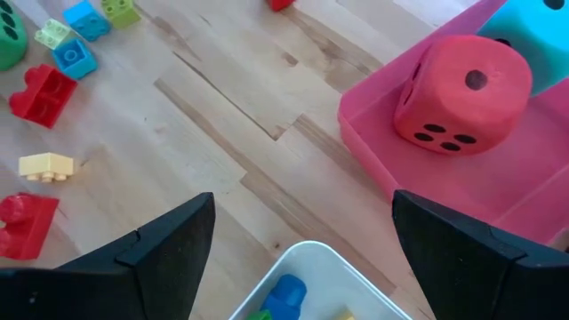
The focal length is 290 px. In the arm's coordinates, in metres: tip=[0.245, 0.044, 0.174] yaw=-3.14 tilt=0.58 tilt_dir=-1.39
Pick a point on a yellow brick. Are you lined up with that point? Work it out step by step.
Yellow brick: pixel (44, 167)
Where the gripper would land: (316, 216)
Error right in the image ≈ -0.266 m
Error up in the image ≈ 0.045 m
Image right, in the arm's axes = (cos(yaw), sin(yaw)) = (cos(-3.14), sin(-3.14)) = (-1.000, -0.002)
Image up, in the arm's axes = (-sin(yaw), cos(yaw)) = (0.002, -1.000)
Move = error right × image right + error up × image up = -0.266 × (-1.000, -0.002) + 0.045 × (0.002, -1.000) = (0.266, -0.044) m
Target = tip + move = (0.245, 0.044) + (0.266, -0.044) = (0.511, 0.000) m
Length of the move = √(0.266² + (-0.044)²) = 0.270 m
Lined up (within 0.02 m)? 0.270 ≥ 0.02, so no
